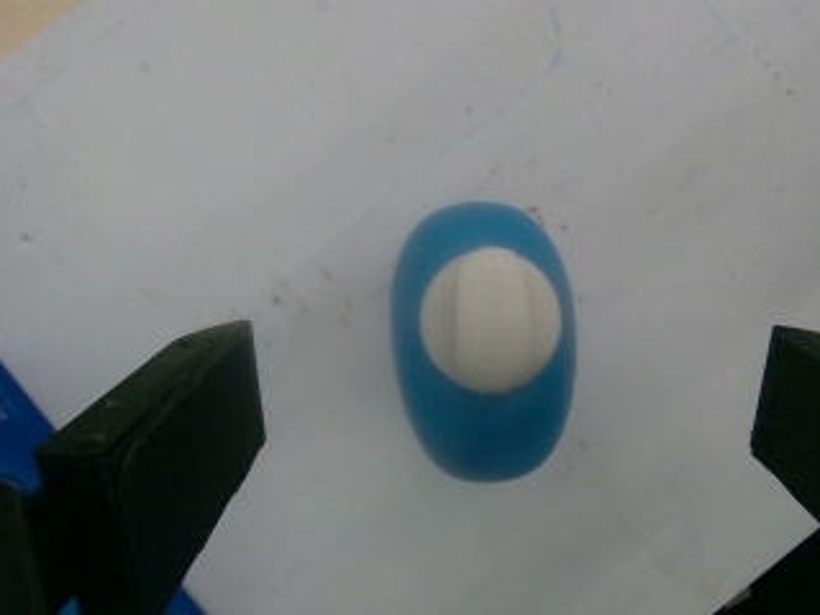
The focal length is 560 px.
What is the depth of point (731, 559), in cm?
31.2
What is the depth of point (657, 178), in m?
0.319
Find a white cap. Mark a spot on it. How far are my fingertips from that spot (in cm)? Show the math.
Where the fingertips would meet: pixel (499, 340), depth ≈ 11.2 cm
White cap: pixel (490, 311), depth ≈ 12.0 cm
Forward = object depth − fingertip depth = 12.0 − 11.2 = 0.8 cm
Right of the fingertips ≈ -0.1 cm
Down from the fingertips ≈ -0.6 cm
Distance = √(forward² + right² + down²) = √(0.8² + (-0.1)² + (-0.6)²) = 1.0 cm
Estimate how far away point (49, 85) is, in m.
0.318
